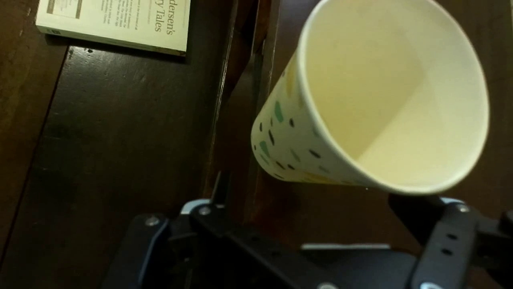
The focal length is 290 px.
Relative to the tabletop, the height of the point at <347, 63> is 332 mm.
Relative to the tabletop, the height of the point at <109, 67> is 0 mm.
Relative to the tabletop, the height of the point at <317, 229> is 262 mm.
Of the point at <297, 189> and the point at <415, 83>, the point at <415, 83> is higher.
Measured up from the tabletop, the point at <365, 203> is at 261 mm.
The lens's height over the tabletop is 457 mm.
